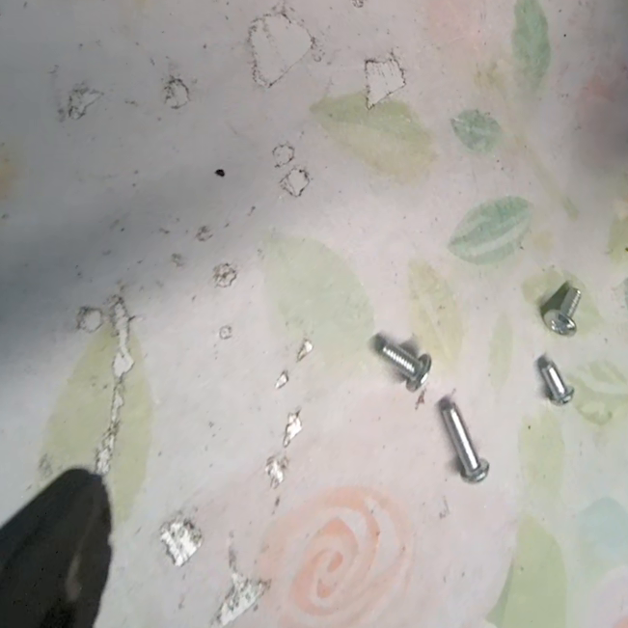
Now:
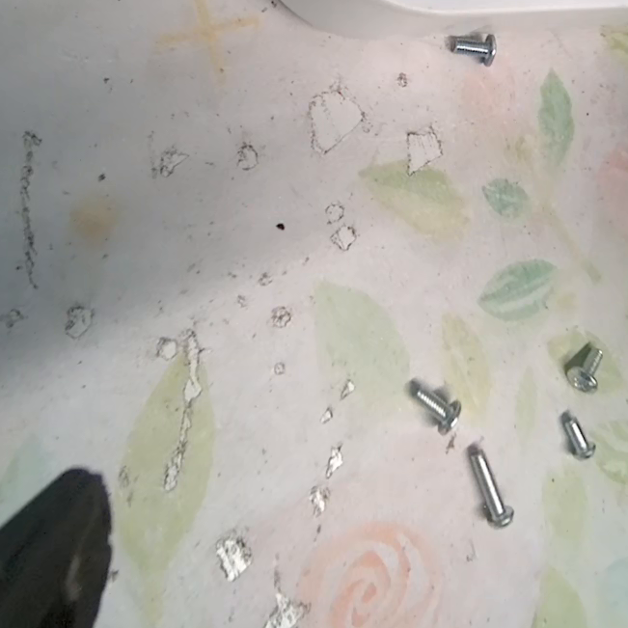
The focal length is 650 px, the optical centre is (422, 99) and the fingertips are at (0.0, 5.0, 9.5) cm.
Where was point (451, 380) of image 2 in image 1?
[419, 332]
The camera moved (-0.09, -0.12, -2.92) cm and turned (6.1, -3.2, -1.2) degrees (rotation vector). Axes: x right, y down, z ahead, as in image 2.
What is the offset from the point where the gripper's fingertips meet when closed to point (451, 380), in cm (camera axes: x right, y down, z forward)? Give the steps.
Same point in image 1: (419, 332)
Lens distortion: small, but non-square pixels can throw off triangulation
Depth by eye: about 23.0 cm
Right of the camera: about 1.0 cm
Down from the camera: about 9.3 cm
Offset = (right, down, depth) - fingertips = (1.0, 9.3, 23.0) - (0.0, 5.0, 9.5) = (1.0, 4.3, 13.5) cm
If I closed now, would that point be between the fingertips? no
